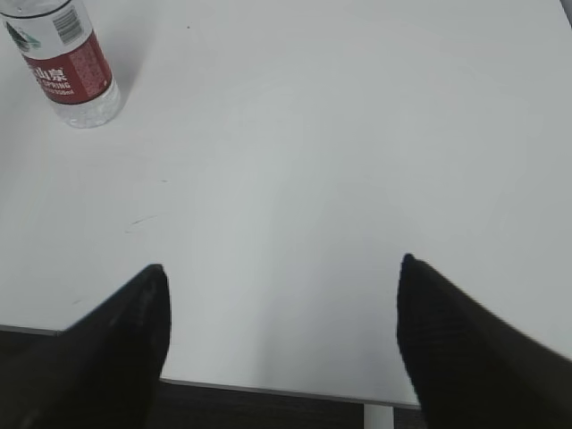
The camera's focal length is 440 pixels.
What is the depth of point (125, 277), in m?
0.35
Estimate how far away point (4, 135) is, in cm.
42.2
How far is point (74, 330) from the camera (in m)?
0.09
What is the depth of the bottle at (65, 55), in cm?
35.6
